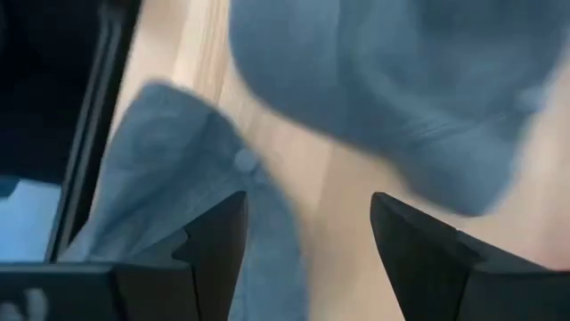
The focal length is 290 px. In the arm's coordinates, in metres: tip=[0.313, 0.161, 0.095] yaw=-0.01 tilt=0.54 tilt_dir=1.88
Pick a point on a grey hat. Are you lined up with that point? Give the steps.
Grey hat: pixel (412, 76)
Spot straight below the gripper: (326, 208)
Error right in the picture ~ 0.057 m
Error up in the picture ~ 0.083 m
Picture right, in the arm's axes = (cos(yaw), sin(yaw)) = (cos(-0.01), sin(-0.01)) = (1.000, -0.010)
Picture up, in the arm's axes = (-sin(yaw), cos(yaw)) = (0.010, 1.000)
Move = error right * picture right + error up * picture up = 0.057 * (1.000, -0.010) + 0.083 * (0.010, 1.000) = (0.058, 0.082) m
Goal = tip + move = (0.313, 0.161) + (0.058, 0.082) = (0.371, 0.243) m
Length of the move = sqrt(0.058**2 + 0.082**2) = 0.100 m
Lined up (within 0.02 m)? 0.100 >= 0.02, so no
